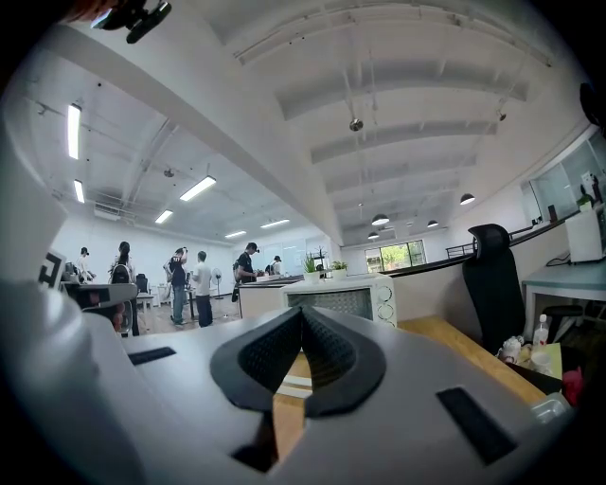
distance from camera to the surface at (368, 122)? Answer in feet. Digits only.
Answer: 7.7
distance from camera to the surface at (286, 105)? Answer in feet. Digits only.
Answer: 6.4
distance from camera to the surface at (248, 301)? Answer in feet. Digits only.
Answer: 3.1
distance from camera to the surface at (282, 294)? Answer in feet. Digits only.
Answer: 1.8
